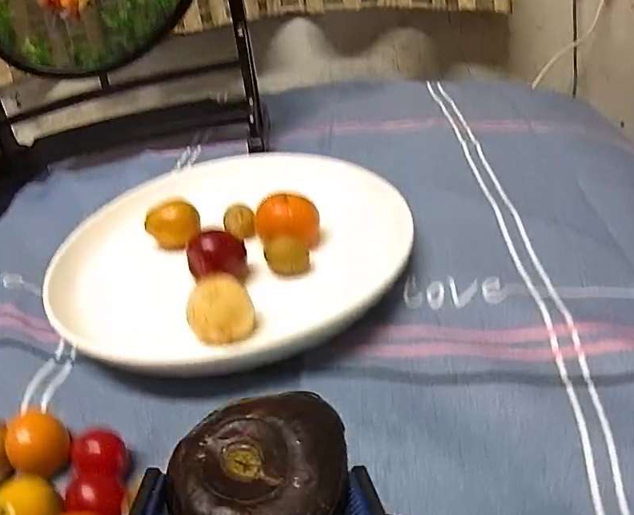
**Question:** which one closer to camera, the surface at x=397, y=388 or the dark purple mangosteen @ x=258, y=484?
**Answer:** dark purple mangosteen @ x=258, y=484

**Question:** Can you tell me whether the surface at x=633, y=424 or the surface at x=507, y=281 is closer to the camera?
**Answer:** surface at x=633, y=424

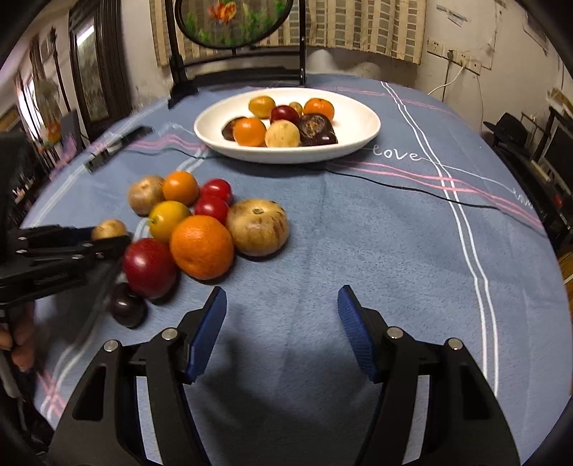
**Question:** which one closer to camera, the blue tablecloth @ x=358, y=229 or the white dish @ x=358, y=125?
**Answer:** blue tablecloth

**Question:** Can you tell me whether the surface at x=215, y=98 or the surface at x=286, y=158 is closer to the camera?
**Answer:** surface at x=286, y=158

